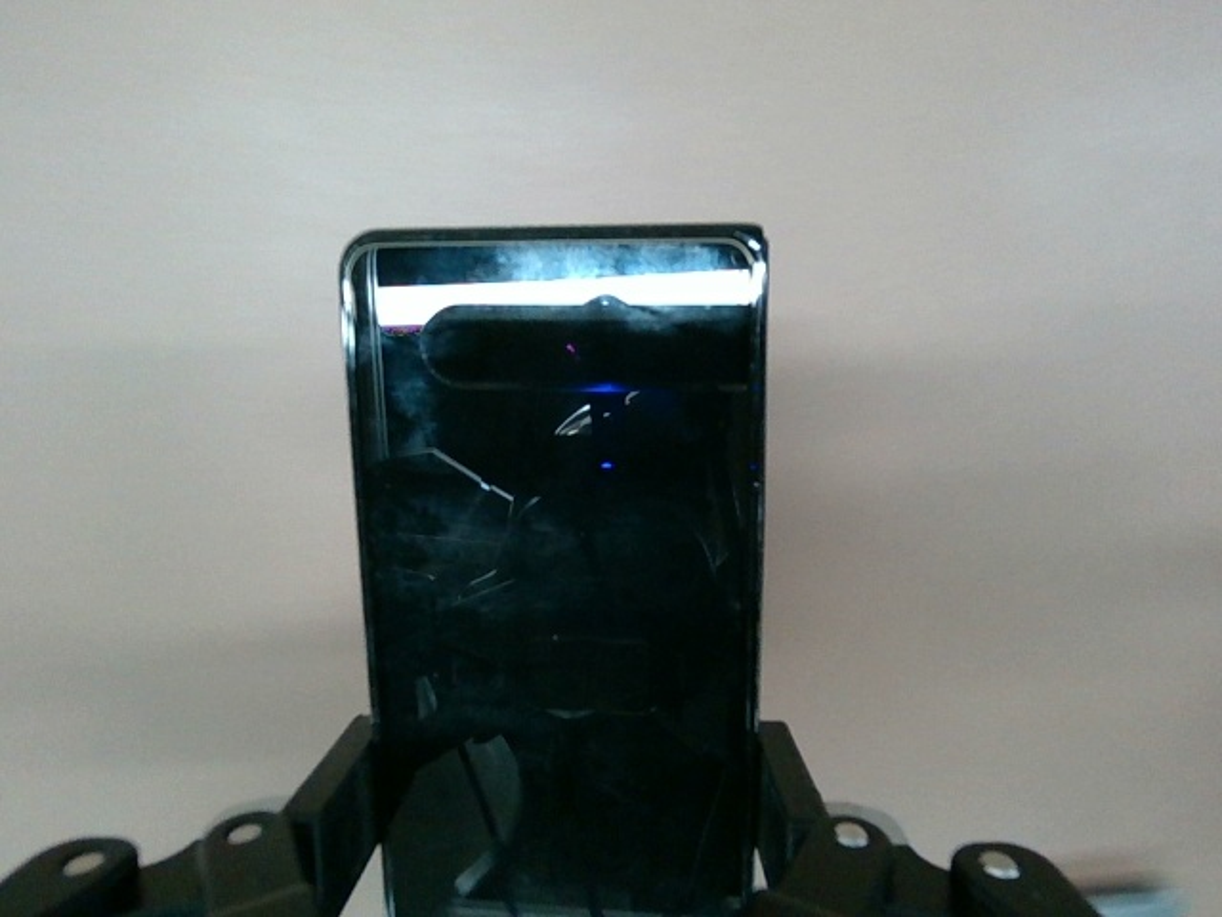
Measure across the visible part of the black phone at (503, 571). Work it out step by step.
Physical size ≈ 6.8 cm
Edges: (363, 571), (760, 571)
Size in the image = 760 - 363 = 397 px
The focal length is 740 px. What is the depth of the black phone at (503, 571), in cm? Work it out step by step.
Distance = focal length * physical size / size in the image = 740 * 6.8 / 397 = 12.7 cm
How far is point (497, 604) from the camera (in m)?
0.125
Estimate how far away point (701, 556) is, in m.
0.123
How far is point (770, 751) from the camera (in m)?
0.137
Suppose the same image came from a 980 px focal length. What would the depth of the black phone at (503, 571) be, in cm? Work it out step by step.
Distance = focal length * physical size / size in the image = 980 * 6.8 / 397 = 16.8 cm
